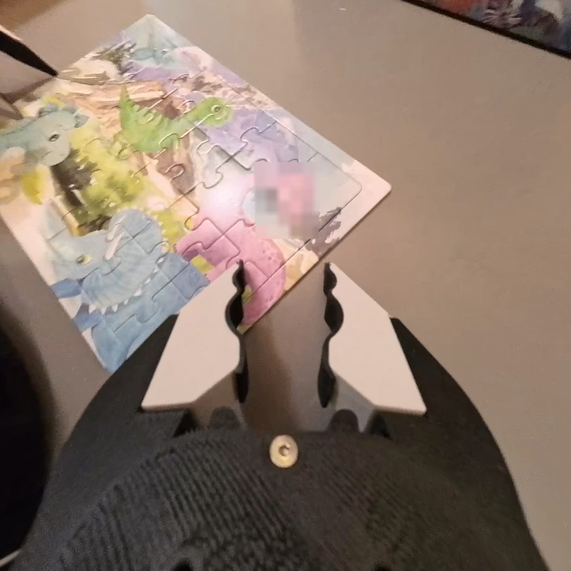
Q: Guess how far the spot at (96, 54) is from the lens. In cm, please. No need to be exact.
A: 23 cm
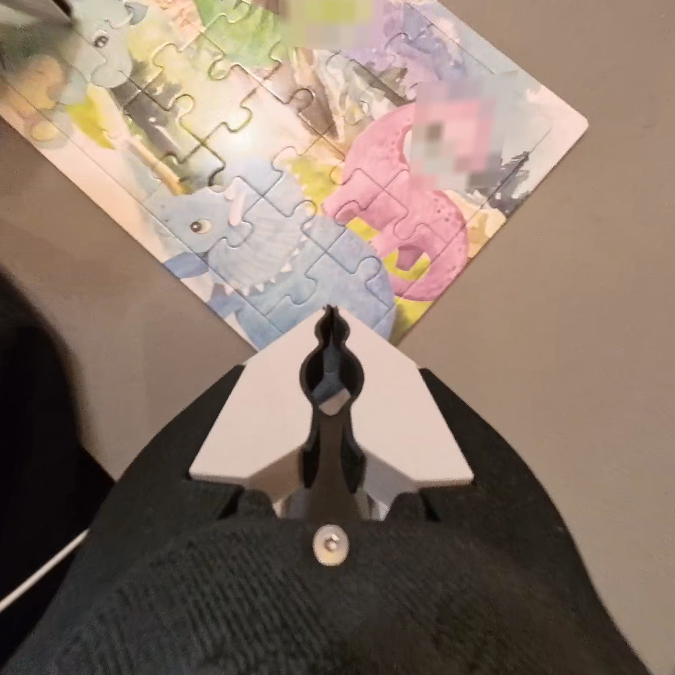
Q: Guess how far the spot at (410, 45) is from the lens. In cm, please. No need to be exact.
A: 17 cm
